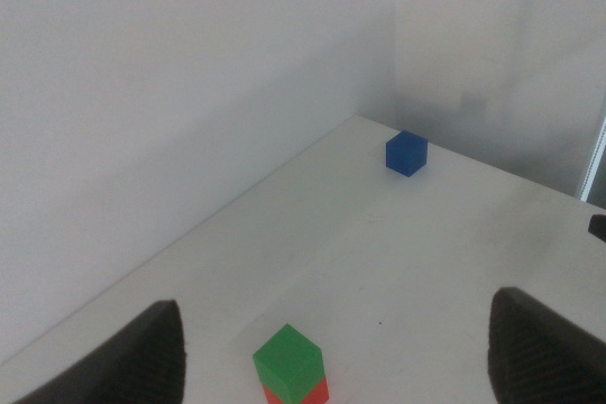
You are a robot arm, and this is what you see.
- Tell me the sideways distance I'd have to cover to line up with the green cube.
- 3.7 centimetres to the left
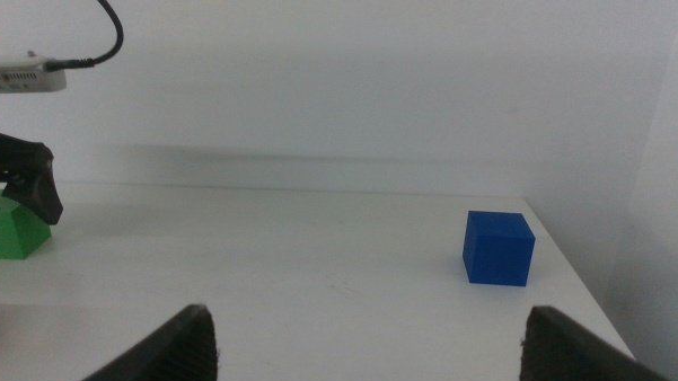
- Tell me the sideways distance I'd have to cover to line up with the blue cube.
- 13.3 centimetres to the right
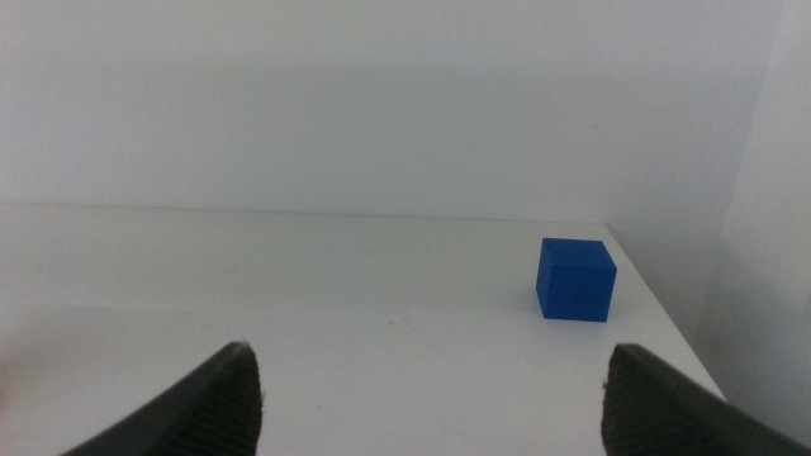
- Tell me the sideways distance I'd have to cover to line up with the blue cube.
- 13.4 centimetres to the right
